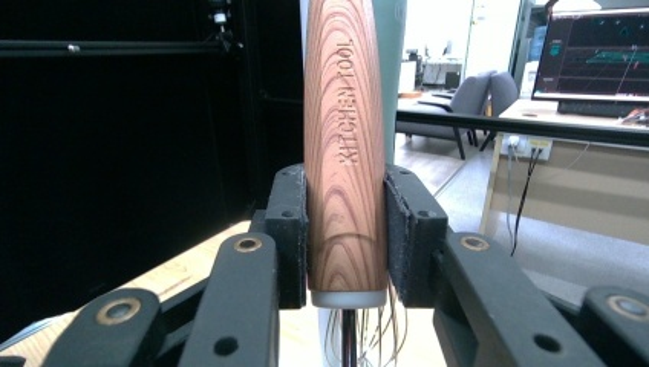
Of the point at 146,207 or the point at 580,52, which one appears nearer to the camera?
the point at 146,207

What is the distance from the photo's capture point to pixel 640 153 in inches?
45.14

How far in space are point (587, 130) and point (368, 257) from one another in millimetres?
1086

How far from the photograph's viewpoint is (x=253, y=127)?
147.5cm

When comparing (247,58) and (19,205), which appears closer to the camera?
(19,205)

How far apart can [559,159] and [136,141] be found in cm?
156.1

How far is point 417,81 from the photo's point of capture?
17.046 feet

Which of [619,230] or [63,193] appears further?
[619,230]

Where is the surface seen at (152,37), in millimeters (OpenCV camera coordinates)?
(-575, -490, 1110)

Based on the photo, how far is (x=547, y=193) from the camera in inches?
52.87

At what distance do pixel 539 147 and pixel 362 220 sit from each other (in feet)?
4.803

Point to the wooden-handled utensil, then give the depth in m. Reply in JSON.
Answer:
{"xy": [345, 153], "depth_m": 0.095}

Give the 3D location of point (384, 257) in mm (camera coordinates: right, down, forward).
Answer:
(17, 21, 92)

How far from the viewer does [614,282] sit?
150.9 centimetres

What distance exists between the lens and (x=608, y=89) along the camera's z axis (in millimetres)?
1396

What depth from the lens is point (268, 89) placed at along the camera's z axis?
1.468 metres

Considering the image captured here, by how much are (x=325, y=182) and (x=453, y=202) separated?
241.6 centimetres

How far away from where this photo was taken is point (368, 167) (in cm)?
9.5
